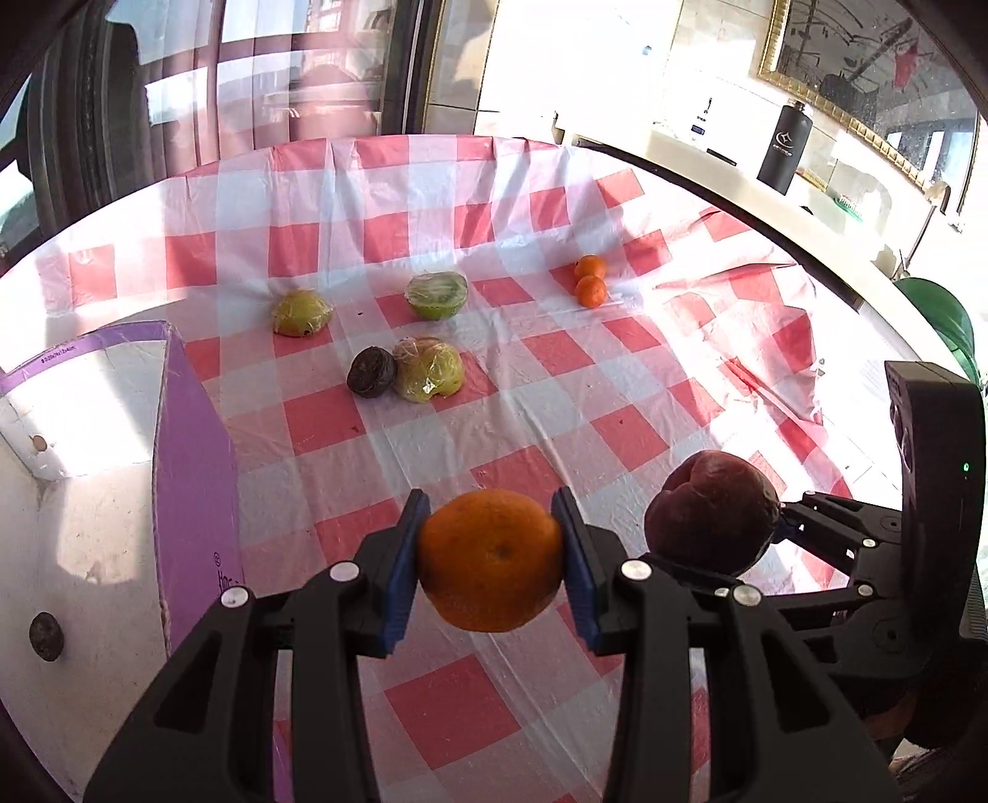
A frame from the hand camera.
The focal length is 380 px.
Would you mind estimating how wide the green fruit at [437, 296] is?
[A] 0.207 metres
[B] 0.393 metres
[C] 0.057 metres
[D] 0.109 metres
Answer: [C]
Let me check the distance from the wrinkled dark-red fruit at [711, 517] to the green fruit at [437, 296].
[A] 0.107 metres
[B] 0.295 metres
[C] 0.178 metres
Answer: [B]
